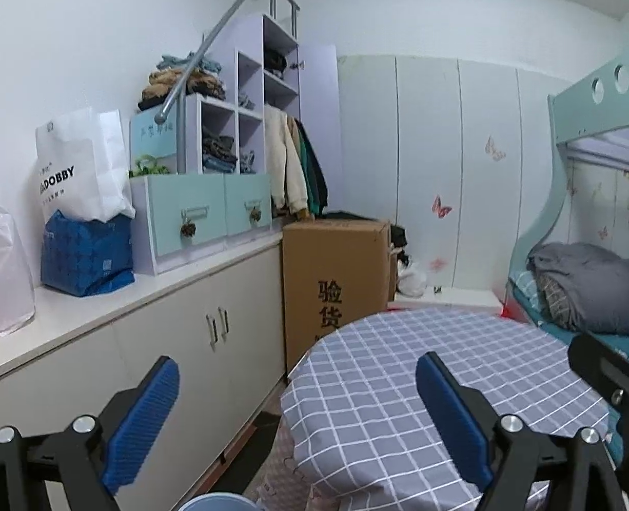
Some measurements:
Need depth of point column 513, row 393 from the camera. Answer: about 0.392 m
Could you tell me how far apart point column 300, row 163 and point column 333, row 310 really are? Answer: about 0.739 m
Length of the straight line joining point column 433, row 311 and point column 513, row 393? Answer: about 0.354 m
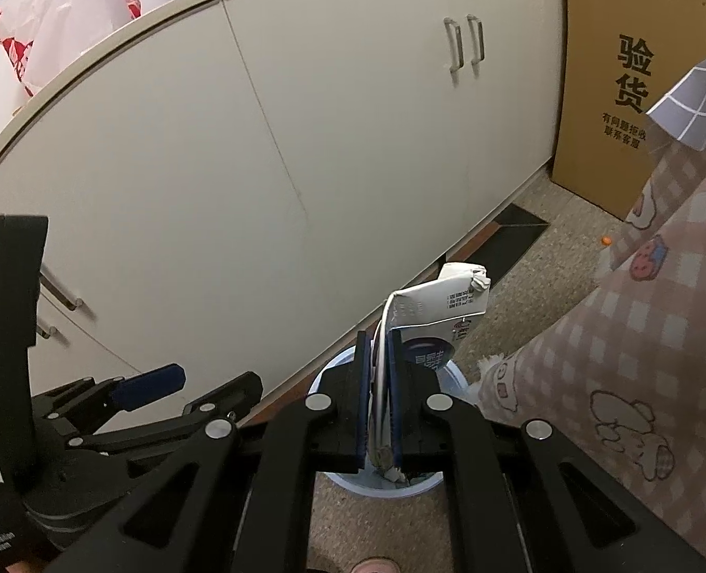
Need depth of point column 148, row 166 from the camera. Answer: about 0.290 m
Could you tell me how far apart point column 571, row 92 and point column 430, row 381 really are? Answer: about 1.039 m
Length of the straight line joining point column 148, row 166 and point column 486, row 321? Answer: about 0.751 m
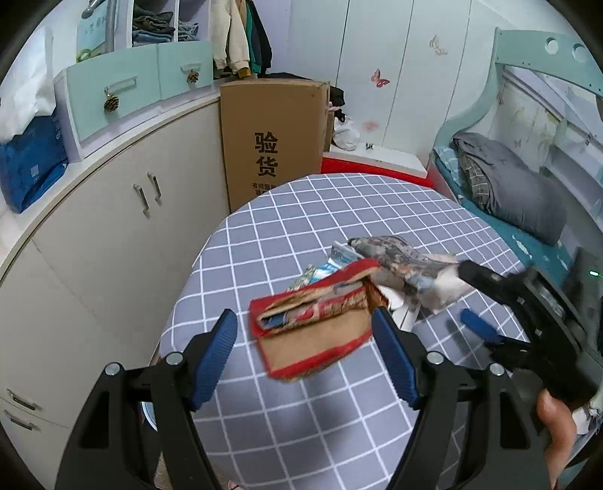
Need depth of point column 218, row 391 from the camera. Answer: about 0.167 m
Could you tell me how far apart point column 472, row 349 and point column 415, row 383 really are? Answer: about 0.223 m
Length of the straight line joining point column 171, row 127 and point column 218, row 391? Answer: about 0.794 m
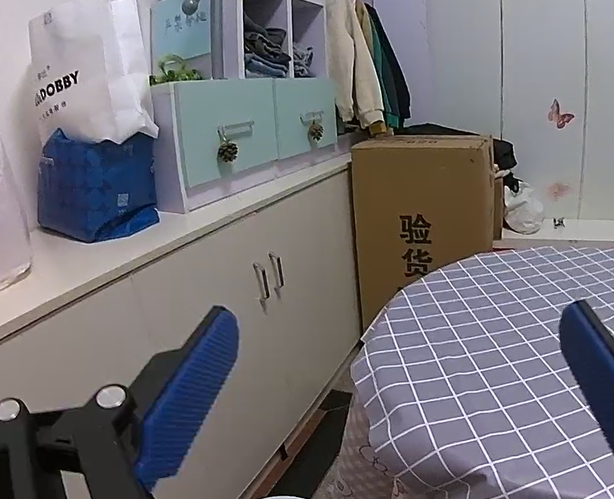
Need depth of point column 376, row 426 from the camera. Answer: about 0.401 m
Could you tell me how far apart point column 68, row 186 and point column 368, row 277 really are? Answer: about 1.038 m
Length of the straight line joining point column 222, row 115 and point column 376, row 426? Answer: about 0.810 m
